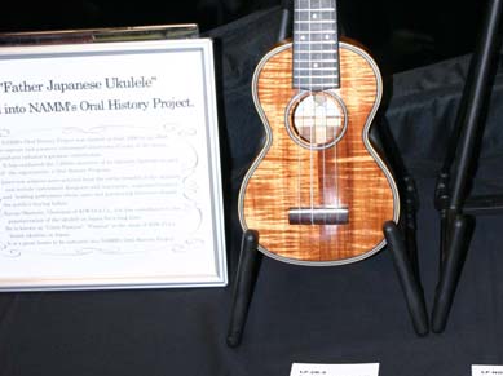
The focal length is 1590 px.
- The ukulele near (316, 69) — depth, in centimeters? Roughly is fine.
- about 160 centimeters
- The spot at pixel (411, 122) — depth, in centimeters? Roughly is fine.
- about 192 centimeters
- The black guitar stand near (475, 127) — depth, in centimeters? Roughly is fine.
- about 162 centimeters
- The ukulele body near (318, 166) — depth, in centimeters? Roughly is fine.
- about 163 centimeters
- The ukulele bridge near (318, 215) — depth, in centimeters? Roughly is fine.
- about 164 centimeters
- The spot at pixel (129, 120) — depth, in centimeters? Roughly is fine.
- about 163 centimeters
